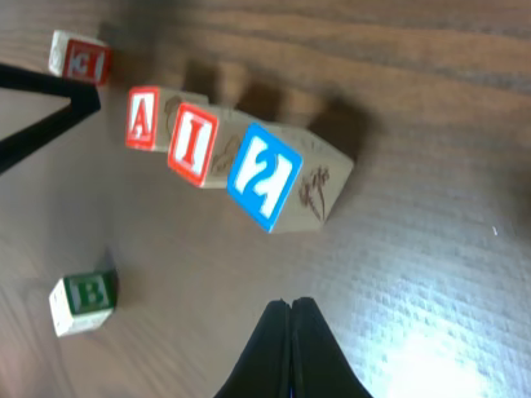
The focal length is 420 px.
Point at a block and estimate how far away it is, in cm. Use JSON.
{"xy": [291, 172], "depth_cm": 13.9}
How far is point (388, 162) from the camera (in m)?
0.148
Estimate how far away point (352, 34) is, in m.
0.159
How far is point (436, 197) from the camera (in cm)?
13.6
